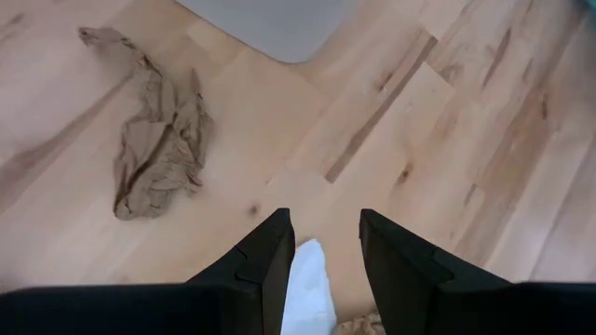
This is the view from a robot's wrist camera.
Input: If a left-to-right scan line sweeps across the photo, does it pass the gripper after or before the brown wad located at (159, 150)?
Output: After
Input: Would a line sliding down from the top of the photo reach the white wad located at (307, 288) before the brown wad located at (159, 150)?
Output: No
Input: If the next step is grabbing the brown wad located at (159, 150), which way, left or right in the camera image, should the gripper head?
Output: Left
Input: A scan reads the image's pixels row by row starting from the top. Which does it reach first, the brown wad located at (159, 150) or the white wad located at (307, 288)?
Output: The brown wad
